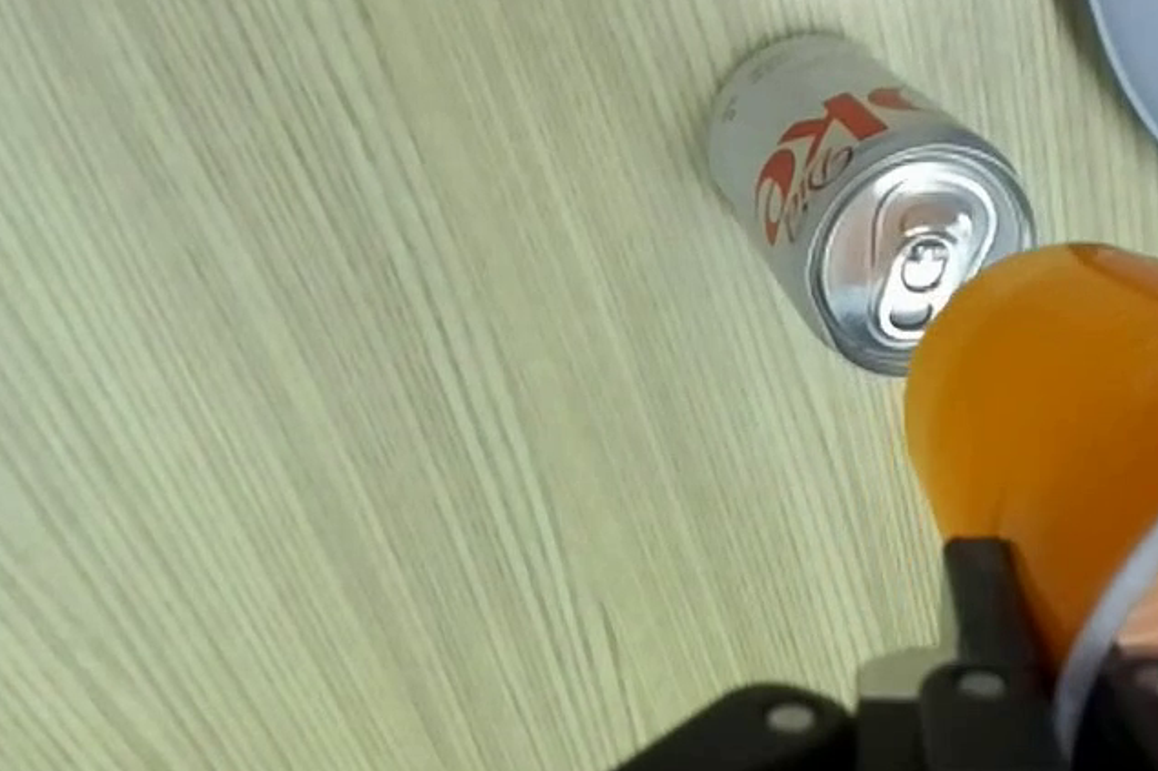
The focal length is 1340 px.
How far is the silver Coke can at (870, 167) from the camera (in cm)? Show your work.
Real size ≈ 5.2 cm
Edges: (770, 271), (932, 104)
Size in the image = √((932 - 770)² + (271 - 104)²) = 233 px
Distance = focal length × real size / size in the image = 1340 × 5.2 / 233 = 29.9 cm
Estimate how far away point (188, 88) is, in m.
0.34
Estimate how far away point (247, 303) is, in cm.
37.2
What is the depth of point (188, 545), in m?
0.41
